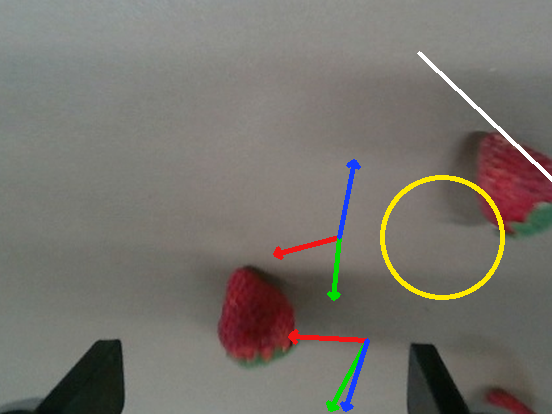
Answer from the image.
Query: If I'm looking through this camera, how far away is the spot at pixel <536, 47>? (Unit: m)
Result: 0.168 m
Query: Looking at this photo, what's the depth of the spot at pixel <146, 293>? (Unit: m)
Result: 0.233 m
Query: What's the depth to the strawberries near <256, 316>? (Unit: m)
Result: 0.206 m
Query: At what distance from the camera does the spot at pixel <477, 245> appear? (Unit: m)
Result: 0.198 m
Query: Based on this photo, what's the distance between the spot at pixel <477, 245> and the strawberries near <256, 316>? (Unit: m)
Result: 0.092 m
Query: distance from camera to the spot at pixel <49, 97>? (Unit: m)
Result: 0.206 m
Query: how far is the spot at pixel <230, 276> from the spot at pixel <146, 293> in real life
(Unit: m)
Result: 0.040 m
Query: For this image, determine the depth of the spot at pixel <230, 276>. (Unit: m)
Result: 0.222 m
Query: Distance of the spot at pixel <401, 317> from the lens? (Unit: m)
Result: 0.216 m
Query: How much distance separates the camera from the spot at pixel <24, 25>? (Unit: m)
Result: 0.196 m
